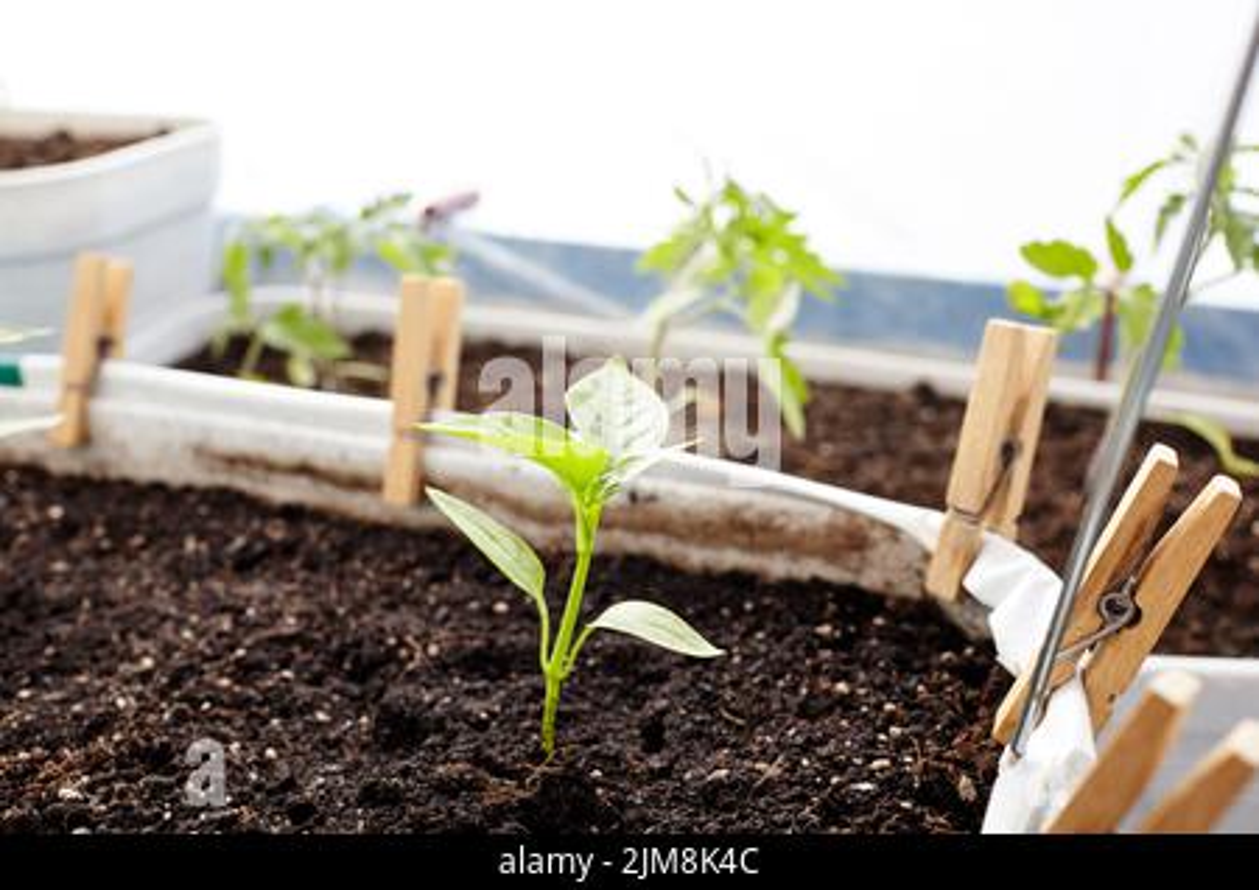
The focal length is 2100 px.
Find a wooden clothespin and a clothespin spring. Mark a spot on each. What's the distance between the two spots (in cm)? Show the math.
Wooden clothespin: at (1131, 586), depth ≈ 45.9 cm
Clothespin spring: at (1112, 619), depth ≈ 45.9 cm
Gap in the image plane ≈ 0.8 cm
Depth gap = 45.9 − 45.9 = 0.0 cm
Total distance = √(gap in the image plane² + depth gap²) = √(0.8² + 0.0²) = 0.8 cm
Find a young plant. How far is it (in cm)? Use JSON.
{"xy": [588, 488], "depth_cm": 48.7}
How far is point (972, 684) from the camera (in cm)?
54.7
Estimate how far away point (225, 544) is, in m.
0.625
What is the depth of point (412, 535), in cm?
63.2
